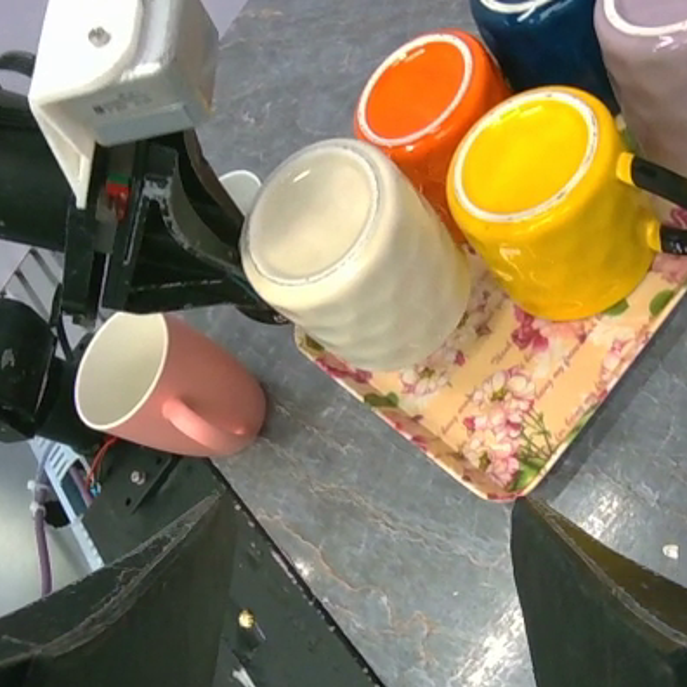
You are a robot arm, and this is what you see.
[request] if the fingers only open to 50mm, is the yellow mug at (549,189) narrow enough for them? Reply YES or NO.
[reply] NO.
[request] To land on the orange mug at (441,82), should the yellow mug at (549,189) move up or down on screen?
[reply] Up.
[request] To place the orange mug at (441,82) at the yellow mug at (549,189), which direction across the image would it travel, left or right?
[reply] Right.
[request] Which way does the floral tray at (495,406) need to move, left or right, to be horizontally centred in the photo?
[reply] Left.
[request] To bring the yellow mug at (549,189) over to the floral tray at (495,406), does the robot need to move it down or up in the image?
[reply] Down.
